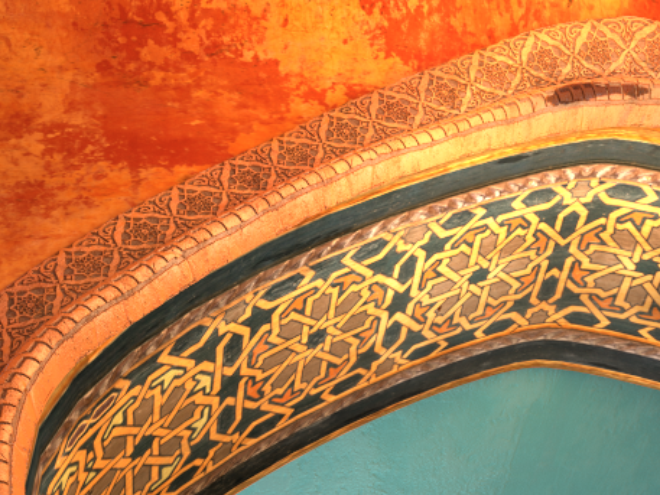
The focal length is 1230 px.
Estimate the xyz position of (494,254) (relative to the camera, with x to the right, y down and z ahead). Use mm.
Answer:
(566, 25, 4251)

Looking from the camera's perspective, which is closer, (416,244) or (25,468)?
(25,468)

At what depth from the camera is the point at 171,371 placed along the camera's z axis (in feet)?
11.3

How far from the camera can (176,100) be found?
150 inches

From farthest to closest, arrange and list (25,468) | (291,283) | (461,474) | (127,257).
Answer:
(461,474)
(291,283)
(127,257)
(25,468)

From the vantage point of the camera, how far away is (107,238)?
3273 mm

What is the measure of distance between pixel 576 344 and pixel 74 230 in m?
2.18

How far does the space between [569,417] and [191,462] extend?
6.46 ft

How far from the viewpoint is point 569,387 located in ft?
16.4

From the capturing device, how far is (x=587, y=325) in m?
4.65

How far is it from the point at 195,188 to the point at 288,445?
112 centimetres

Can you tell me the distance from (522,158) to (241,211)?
43.4 inches

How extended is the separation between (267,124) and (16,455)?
148 cm

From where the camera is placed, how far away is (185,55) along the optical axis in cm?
387

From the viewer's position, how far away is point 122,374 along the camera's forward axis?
322cm

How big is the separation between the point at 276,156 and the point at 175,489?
1.07 m

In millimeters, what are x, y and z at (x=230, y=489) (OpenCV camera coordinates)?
(-322, 809, 4096)

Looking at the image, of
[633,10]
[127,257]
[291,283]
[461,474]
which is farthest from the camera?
[461,474]

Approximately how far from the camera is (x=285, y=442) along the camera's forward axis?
4175 millimetres

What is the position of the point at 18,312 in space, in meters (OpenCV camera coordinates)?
(-0.73, 0.16, 3.02)

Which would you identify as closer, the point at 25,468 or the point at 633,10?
the point at 25,468

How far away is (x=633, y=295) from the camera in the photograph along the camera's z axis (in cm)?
453

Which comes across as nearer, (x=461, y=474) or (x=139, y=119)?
(x=139, y=119)
